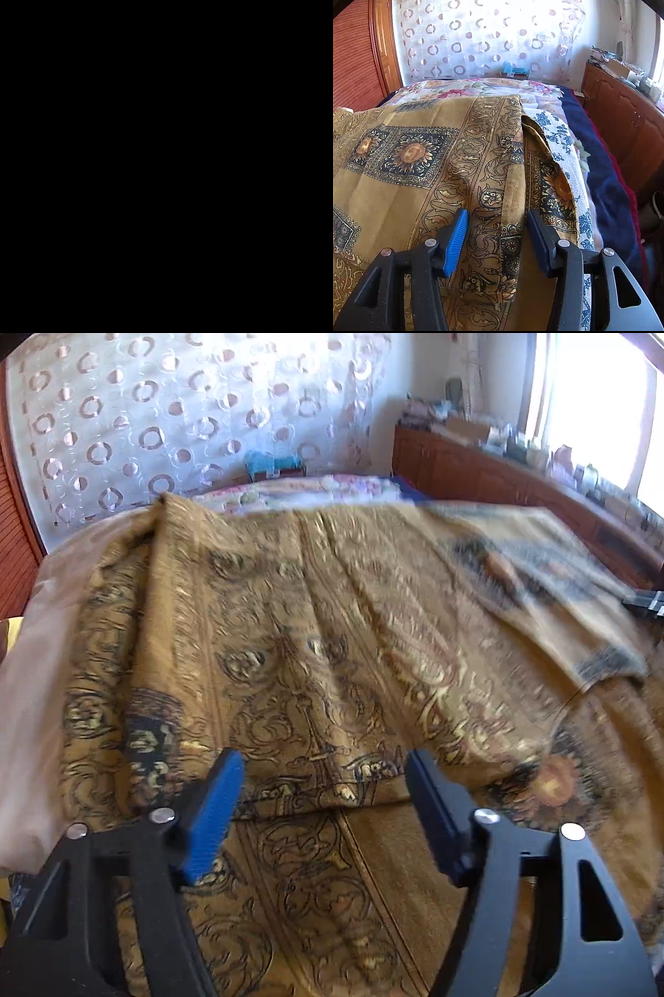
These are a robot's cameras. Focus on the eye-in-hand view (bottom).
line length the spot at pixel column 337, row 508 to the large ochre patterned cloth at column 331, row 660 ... 176 millimetres.
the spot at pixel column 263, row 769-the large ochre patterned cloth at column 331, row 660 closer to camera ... The spot at pixel column 263, row 769.
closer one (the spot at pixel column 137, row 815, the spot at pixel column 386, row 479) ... The spot at pixel column 137, row 815.
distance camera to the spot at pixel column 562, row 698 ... 150 millimetres.
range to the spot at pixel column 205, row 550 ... 184 millimetres.
